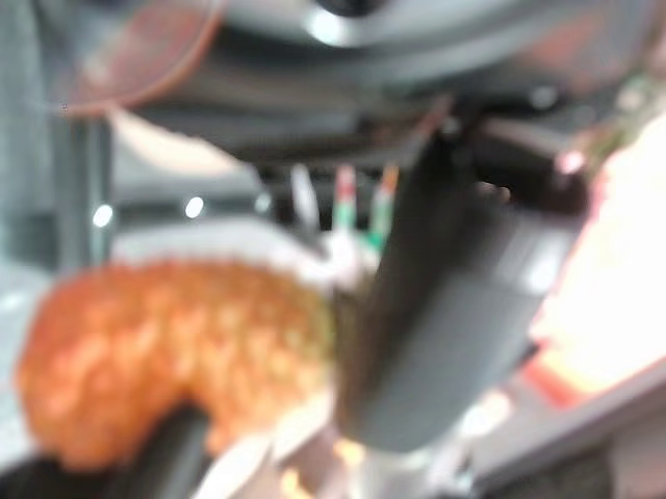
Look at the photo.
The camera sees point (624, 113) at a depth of 97 mm.
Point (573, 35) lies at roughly 66 mm from the camera.
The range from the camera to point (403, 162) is 71 mm.
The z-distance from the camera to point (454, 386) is 69 mm.
